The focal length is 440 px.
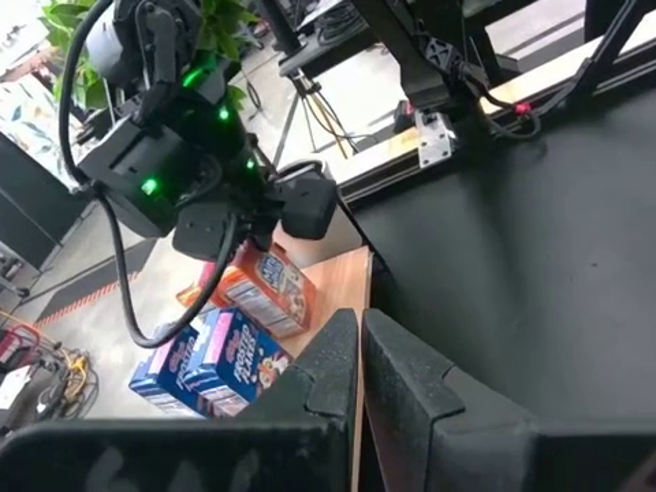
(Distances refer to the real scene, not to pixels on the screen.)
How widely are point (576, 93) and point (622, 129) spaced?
81mm

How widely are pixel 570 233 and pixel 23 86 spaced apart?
598.5cm

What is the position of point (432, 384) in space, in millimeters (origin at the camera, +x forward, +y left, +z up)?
(68, -16, -21)

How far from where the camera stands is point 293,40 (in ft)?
3.560

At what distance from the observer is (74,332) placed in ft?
10.941

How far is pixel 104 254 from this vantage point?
13.804 feet

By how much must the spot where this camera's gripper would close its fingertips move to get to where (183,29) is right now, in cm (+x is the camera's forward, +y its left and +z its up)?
(20.0, 10.9, 17.3)

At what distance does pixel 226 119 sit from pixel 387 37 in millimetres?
287

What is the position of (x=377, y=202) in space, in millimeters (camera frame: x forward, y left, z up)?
(710, -79, 68)

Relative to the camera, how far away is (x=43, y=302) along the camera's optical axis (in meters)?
4.270

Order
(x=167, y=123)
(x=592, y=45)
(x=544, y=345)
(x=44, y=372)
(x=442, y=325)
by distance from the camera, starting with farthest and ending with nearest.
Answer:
(x=44, y=372) → (x=592, y=45) → (x=442, y=325) → (x=544, y=345) → (x=167, y=123)

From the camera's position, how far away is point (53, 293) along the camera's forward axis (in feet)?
14.045

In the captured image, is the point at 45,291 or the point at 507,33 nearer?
the point at 507,33

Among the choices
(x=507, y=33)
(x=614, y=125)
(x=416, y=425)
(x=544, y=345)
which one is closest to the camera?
(x=416, y=425)

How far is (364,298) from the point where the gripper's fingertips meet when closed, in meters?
0.404

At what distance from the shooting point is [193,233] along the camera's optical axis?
375 millimetres

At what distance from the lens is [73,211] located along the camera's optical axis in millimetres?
5282

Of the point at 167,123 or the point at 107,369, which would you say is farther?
the point at 107,369

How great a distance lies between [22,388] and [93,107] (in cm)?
315.3

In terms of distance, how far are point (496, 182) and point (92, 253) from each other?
4.670 metres

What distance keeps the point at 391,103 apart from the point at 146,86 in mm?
2720

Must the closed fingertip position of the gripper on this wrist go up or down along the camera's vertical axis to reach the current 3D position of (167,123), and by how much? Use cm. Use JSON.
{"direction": "up", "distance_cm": 11.1}

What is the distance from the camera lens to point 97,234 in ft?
15.830

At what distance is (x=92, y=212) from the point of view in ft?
18.147

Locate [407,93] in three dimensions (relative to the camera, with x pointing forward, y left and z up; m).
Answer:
(0.587, -0.105, 0.201)

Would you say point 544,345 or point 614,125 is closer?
point 544,345

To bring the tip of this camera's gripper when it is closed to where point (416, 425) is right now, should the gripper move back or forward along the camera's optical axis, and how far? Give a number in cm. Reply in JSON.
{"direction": "back", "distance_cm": 4.6}
